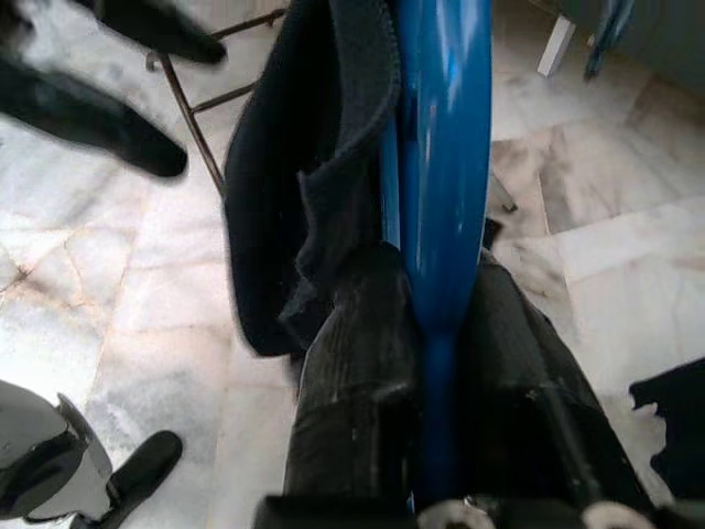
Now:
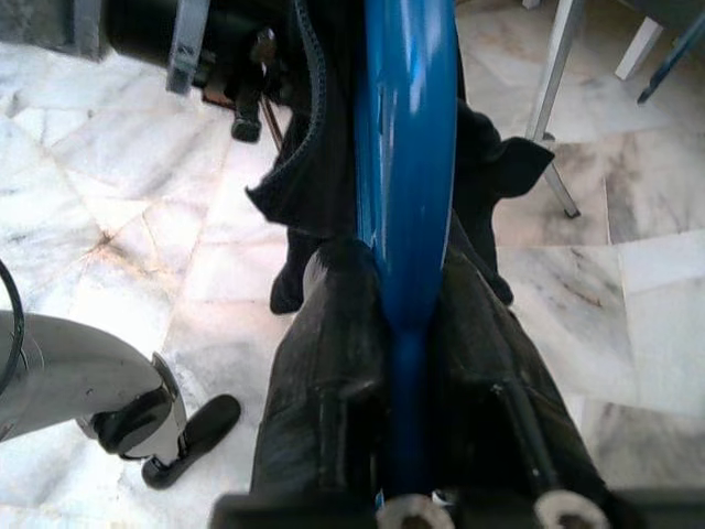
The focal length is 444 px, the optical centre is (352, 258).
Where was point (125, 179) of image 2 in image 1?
[41, 208]
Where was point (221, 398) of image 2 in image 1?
[160, 435]
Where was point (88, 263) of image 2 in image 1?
[2, 303]
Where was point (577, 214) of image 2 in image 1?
[515, 208]
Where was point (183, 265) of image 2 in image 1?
[111, 294]
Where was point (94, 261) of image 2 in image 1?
[8, 300]
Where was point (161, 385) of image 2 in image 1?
[66, 429]
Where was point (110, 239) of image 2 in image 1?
[27, 274]
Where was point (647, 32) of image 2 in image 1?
[561, 30]
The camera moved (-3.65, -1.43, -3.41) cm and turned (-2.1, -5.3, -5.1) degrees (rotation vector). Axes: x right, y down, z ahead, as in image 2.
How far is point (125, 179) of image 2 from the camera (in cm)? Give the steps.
Match in image 1: (41, 208)
Lens distortion: small
With the camera's turn undone = (41, 208) rotated by (2.1, 5.3, 5.1) degrees = (103, 170)
Shift in x = 103 − 125 = -22 px
Pixels from centre = 103 − 352 = -249 px
Depth = (focal length × move right − pixels from centre × move ahead) ÷ shift = (444 × (-3.65) − (-249) × (-3.41)) ÷ (-22) = (-1620.6 − 849.09) ÷ (-22) = -2469.69 ÷ (-22) = 112.3 cm
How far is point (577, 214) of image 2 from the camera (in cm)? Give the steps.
Match in image 1: (515, 208)
Lens distortion: small
With the camera's turn undone = (515, 208) rotated by (2.1, 5.3, 5.1) degrees = (569, 206)
Shift in x = 569 − 577 = -8 px, too small to triangulate
Depth by eye ≈ 102.4 cm
